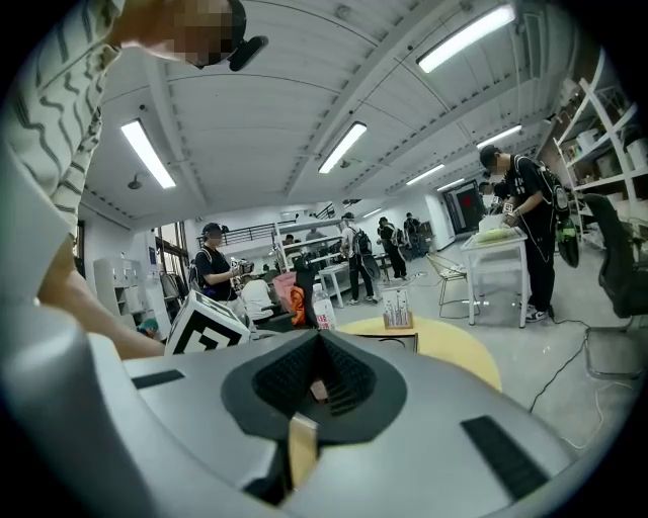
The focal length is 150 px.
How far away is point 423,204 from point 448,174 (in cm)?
155.9

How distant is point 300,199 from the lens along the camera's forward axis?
3919 millimetres

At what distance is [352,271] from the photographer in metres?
2.68

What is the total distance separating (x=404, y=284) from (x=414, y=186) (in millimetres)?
3492

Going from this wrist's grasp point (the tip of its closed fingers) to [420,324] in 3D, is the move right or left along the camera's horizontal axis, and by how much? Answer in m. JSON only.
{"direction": "right", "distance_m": 0.343}

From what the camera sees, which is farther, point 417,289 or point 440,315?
point 417,289

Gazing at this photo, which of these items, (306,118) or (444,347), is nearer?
(444,347)

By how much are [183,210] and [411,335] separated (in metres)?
4.09

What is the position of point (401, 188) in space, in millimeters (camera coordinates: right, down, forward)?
(2576, -2247, 4525)

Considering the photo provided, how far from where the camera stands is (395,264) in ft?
11.44

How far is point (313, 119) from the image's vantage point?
5.687ft

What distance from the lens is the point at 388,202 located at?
5.18 meters

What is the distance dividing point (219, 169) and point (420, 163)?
492.3 cm

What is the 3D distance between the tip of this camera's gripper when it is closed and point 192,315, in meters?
0.12

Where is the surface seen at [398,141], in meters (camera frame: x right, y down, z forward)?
(1.536, -2.376, 2.531)

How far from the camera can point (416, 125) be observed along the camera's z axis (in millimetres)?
2079

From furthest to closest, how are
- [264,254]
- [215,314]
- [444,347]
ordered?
1. [264,254]
2. [444,347]
3. [215,314]

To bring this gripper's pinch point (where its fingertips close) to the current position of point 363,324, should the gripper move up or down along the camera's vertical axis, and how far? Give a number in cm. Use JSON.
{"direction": "down", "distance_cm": 22.5}

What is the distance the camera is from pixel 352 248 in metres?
2.62

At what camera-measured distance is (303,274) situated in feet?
5.22

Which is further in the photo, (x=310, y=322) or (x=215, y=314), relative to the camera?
(x=310, y=322)

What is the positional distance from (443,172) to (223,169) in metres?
6.13

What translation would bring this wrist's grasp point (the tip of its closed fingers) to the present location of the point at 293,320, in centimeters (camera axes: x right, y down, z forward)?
(-28.7, 56.1, 128.4)

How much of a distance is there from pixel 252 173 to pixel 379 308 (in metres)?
3.31

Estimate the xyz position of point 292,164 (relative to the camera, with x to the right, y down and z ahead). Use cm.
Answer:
(-61.2, -178.1, 267.3)

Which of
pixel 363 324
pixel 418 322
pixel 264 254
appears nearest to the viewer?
pixel 418 322

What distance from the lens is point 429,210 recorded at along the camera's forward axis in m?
4.18
